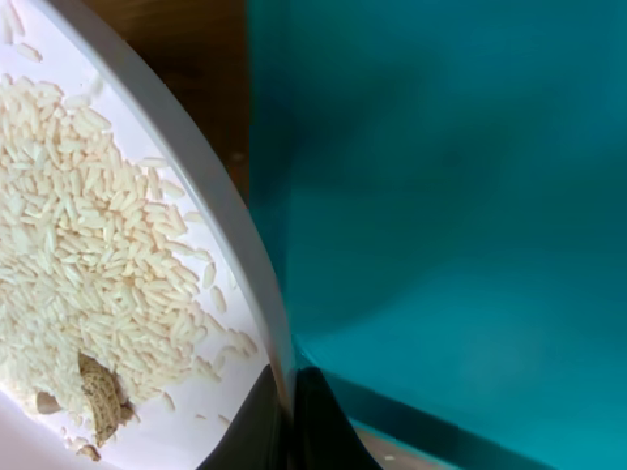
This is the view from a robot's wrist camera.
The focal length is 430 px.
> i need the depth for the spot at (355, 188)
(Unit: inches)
7.7
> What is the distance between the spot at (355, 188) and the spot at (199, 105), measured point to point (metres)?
0.097
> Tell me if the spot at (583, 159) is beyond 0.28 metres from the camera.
No
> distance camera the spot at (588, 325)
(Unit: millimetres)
168
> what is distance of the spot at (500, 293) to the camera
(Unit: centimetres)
18.0
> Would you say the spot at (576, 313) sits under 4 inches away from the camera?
No
